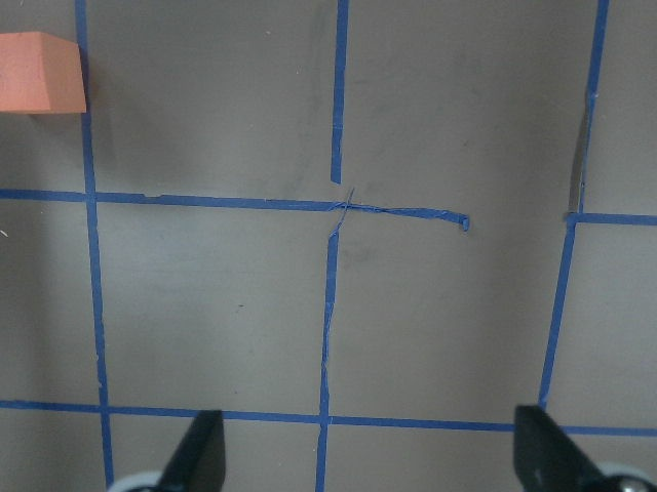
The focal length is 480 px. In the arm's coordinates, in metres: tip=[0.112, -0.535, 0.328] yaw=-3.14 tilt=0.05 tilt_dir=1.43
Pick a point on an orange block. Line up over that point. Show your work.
Orange block: pixel (39, 62)
Going straight down, the gripper lands at: (347, 253)
Gap right in the image ≈ -0.254 m
Gap up in the image ≈ 0.179 m
Image right, in the arm's axes = (cos(yaw), sin(yaw)) = (cos(-3.14), sin(-3.14)) = (-1.000, -0.002)
Image up, in the arm's axes = (-sin(yaw), cos(yaw)) = (0.002, -1.000)
Move = gap right × image right + gap up × image up = -0.254 × (-1.000, -0.002) + 0.179 × (0.002, -1.000) = (0.254, -0.178) m
Target = tip + move = (0.112, -0.535) + (0.254, -0.178) = (0.366, -0.713) m
Length of the move = √(0.254² + (-0.178)²) = 0.310 m
Already lined up (within 0.02 m)? 0.310 ≥ 0.02, so no
